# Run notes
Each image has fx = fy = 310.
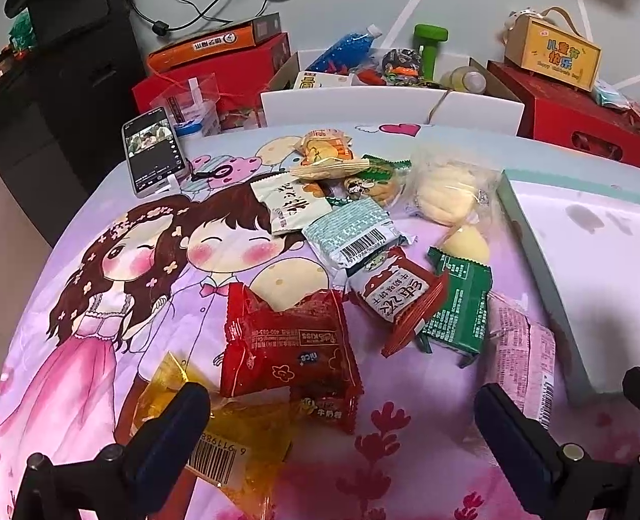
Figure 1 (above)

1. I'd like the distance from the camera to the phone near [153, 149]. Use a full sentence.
The distance from the camera to the phone near [153, 149] is 369mm.
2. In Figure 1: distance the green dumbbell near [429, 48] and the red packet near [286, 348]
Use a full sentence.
The straight-line distance between the green dumbbell near [429, 48] and the red packet near [286, 348] is 688mm.
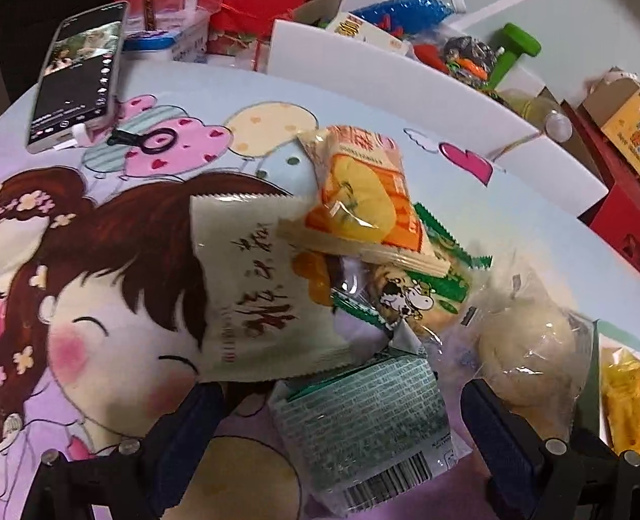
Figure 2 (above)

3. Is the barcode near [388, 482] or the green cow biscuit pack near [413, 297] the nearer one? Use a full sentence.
From the camera's viewpoint, the closer of the barcode near [388, 482] and the green cow biscuit pack near [413, 297] is the barcode.
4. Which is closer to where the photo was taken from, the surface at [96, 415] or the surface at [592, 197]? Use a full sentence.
Comparing the surface at [96, 415] and the surface at [592, 197], the smaller distance from the camera belongs to the surface at [96, 415].
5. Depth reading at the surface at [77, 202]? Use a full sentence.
Relative to the camera, the surface at [77, 202] sits at a depth of 135mm.
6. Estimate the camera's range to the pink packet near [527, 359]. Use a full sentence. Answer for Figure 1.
The estimated depth of the pink packet near [527, 359] from the camera is 141mm.
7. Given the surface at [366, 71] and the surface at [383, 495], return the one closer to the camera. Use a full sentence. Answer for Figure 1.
Between the surface at [366, 71] and the surface at [383, 495], the one that comes first in depth is the surface at [383, 495].
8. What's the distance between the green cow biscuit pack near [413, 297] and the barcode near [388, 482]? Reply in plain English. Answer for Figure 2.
Straight-line distance, the green cow biscuit pack near [413, 297] to the barcode near [388, 482]: 79mm.
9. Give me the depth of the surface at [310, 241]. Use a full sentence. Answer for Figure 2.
The range from the camera to the surface at [310, 241] is 119mm.
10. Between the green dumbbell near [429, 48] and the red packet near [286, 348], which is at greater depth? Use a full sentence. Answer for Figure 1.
Depth comparison of the green dumbbell near [429, 48] and the red packet near [286, 348]: the farther is the green dumbbell.
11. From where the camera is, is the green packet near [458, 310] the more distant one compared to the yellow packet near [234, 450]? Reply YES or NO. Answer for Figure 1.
YES
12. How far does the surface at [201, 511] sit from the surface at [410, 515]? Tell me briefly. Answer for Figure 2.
Straight-line distance, the surface at [410, 515] to the surface at [201, 511]: 90mm.
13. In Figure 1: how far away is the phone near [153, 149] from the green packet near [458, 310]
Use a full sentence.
distance from the green packet near [458, 310] to the phone near [153, 149] is roughly 413mm
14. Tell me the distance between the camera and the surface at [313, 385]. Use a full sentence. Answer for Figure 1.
From where the picture was taken, the surface at [313, 385] is about 171mm away.
